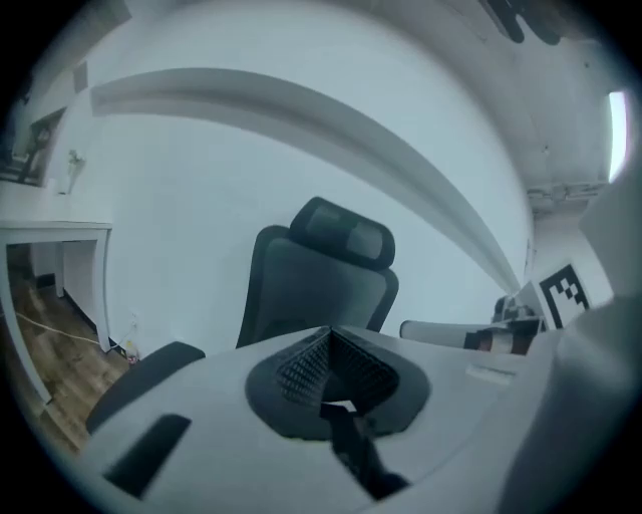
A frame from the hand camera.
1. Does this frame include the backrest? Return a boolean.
true
